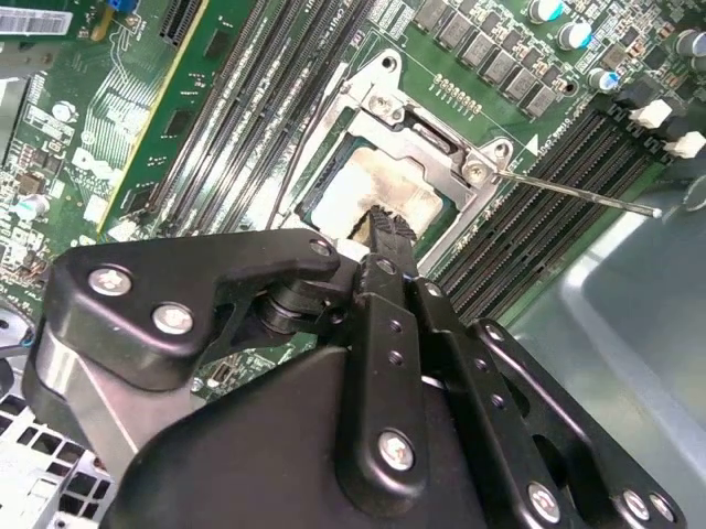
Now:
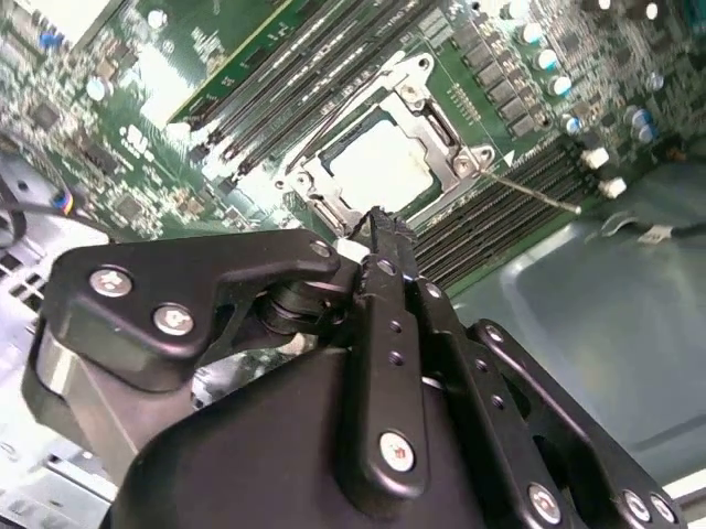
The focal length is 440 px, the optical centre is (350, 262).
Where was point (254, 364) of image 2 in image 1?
hidden
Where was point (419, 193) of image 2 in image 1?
[431, 220]
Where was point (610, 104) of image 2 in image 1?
[653, 36]
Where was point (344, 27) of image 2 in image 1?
[278, 50]
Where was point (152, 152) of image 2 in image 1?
hidden
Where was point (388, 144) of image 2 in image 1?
[375, 175]
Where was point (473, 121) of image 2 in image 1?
[473, 114]
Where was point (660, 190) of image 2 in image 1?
out of view
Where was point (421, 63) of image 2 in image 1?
[386, 63]
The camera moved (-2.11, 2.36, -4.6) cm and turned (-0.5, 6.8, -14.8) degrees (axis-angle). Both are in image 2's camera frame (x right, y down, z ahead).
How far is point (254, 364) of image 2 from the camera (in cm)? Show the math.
Same point in image 1: hidden, so can't triangulate
Depth by eye ≈ 31.1 cm
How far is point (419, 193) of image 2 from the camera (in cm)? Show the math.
Same point in image 1: (431, 220)
Lens distortion: small
With the camera's turn undone = (431, 220) rotated by (0.5, -6.8, 14.8) degrees = (387, 232)
Shift in y = 232 - 193 = 39 px
Pixels from centre = 232 - 262 = -30 px
Depth = (focal length × move down - pixels from centre × move ahead) / shift = (440 × 2.36 - (-30) × (-4.6)) / 39 = (1038.4 - 138) / 39 = 900.4 / 39 = 23.1 cm
